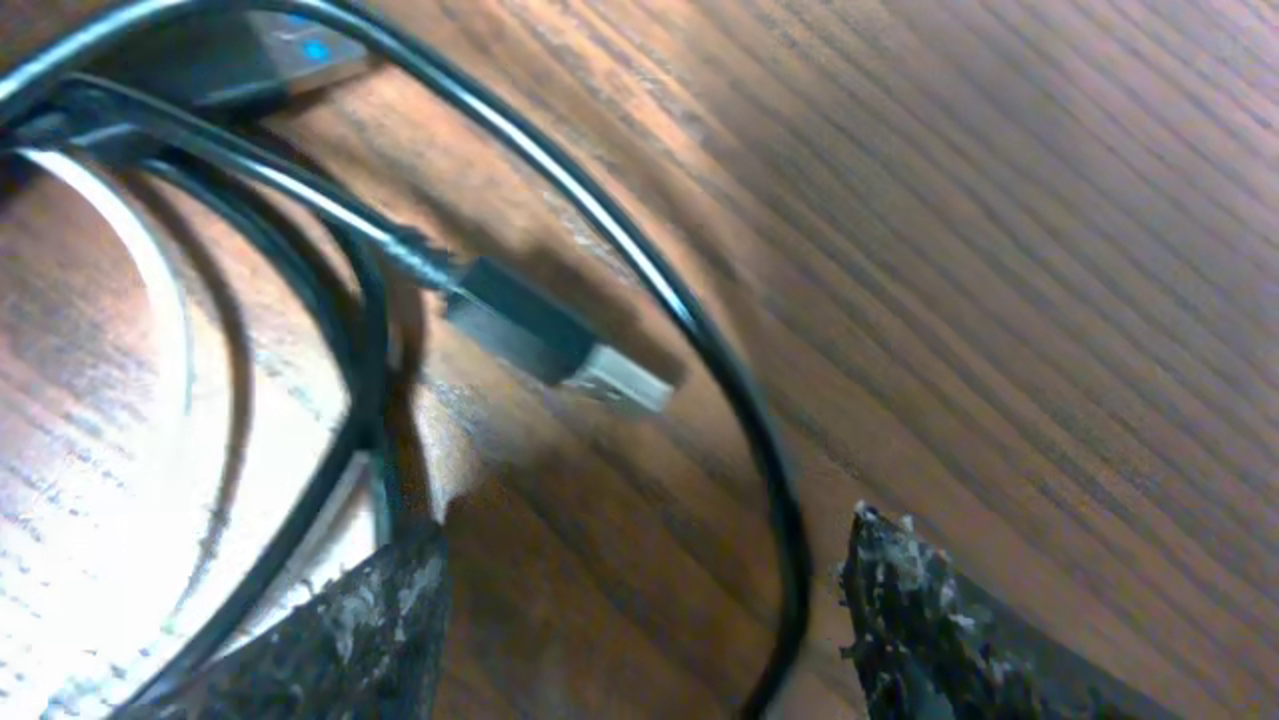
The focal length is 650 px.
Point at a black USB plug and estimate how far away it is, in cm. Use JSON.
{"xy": [504, 313], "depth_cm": 8.8}
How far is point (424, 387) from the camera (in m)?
0.10
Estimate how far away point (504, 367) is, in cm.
10.0
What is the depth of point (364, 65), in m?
0.10
